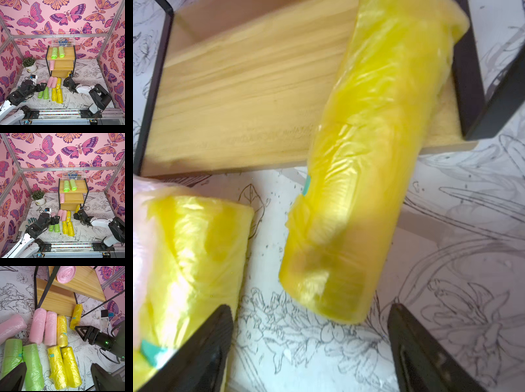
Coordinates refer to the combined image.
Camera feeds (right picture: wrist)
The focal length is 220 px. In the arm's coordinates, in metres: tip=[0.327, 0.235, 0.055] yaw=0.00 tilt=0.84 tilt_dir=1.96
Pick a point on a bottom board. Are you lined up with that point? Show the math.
Bottom board: pixel (238, 102)
Going straight down, the gripper lands at: (319, 313)
Gap right in the image ≈ -0.079 m
Gap up in the image ≈ 0.146 m
Image right, in the arm's axes = (cos(yaw), sin(yaw)) = (cos(0.00), sin(0.00)) = (1.000, 0.000)
Image up, in the arm's axes = (-sin(yaw), cos(yaw)) = (0.000, 1.000)
Move = gap right × image right + gap up × image up = -0.079 × (1.000, 0.000) + 0.146 × (0.000, 1.000) = (-0.079, 0.146) m
Target = tip + move = (0.327, 0.235) + (-0.079, 0.146) = (0.248, 0.381) m
Distance to move = √((-0.079)² + 0.146²) = 0.166 m
Lined up (within 0.02 m)? 0.166 ≥ 0.02, so no
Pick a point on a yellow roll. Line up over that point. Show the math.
Yellow roll: pixel (368, 162)
Going straight down, the gripper lands at: (319, 313)
Gap right in the image ≈ 0.029 m
Gap up in the image ≈ 0.061 m
Image right, in the arm's axes = (cos(yaw), sin(yaw)) = (cos(0.00), sin(0.00)) = (1.000, 0.000)
Image up, in the arm's axes = (-sin(yaw), cos(yaw)) = (0.000, 1.000)
Move = gap right × image right + gap up × image up = 0.029 × (1.000, 0.000) + 0.061 × (0.000, 1.000) = (0.029, 0.061) m
Target = tip + move = (0.327, 0.235) + (0.029, 0.061) = (0.356, 0.296) m
Distance to move = √(0.029² + 0.061²) = 0.068 m
Lined up before moving (within 0.02 m)? 0.068 ≥ 0.02, so no
